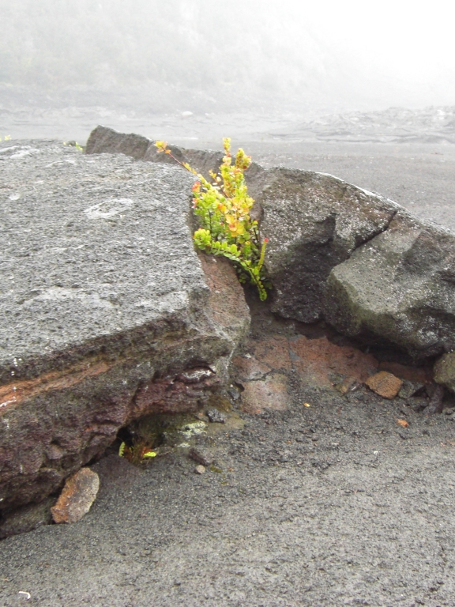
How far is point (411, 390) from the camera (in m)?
2.832
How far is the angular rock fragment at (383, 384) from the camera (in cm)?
283.2
